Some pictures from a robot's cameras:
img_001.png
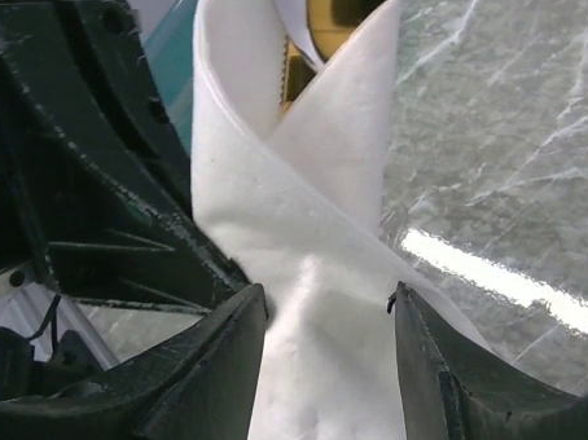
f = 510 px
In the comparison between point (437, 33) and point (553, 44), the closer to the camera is point (553, 44).
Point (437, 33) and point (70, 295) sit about 39 centimeters from each other.
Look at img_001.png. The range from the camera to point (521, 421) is 4 centimeters.
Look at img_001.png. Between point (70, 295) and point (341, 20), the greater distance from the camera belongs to point (70, 295).
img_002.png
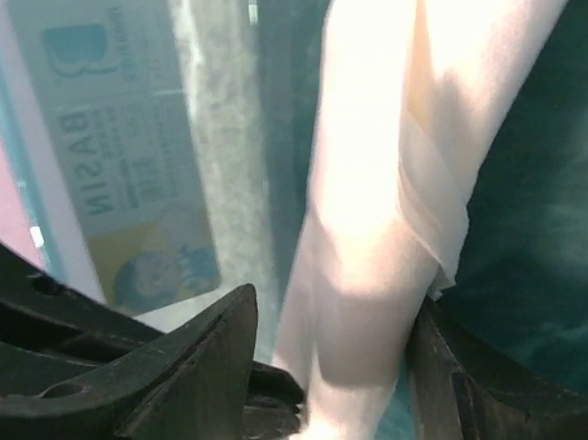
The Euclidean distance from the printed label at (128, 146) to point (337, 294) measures 10 centimeters.
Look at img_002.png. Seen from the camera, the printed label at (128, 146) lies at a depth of 19 centimeters.
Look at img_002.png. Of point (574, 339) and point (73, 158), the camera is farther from point (73, 158).
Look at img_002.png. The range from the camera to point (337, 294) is 13 centimeters.
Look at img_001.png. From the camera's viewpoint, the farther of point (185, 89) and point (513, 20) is point (185, 89).
